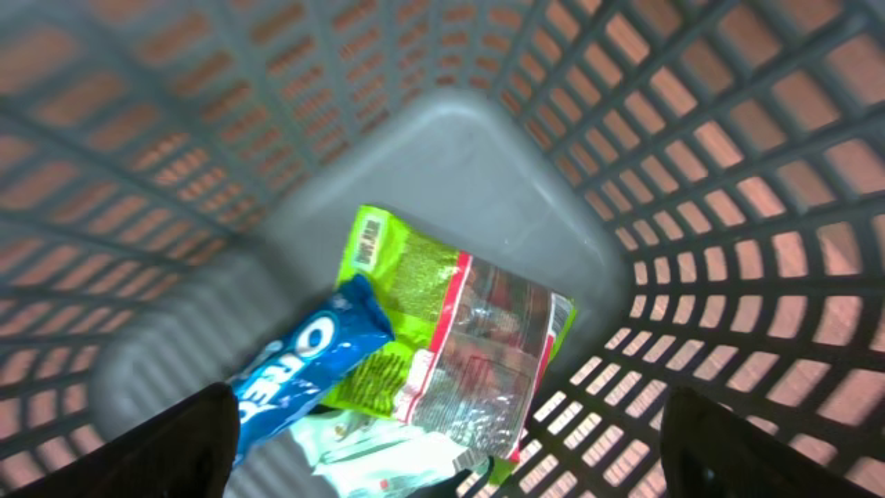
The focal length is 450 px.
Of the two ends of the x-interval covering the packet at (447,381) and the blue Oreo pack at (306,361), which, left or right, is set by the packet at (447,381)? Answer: right
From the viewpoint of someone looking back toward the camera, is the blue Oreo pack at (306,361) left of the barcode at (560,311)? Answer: no
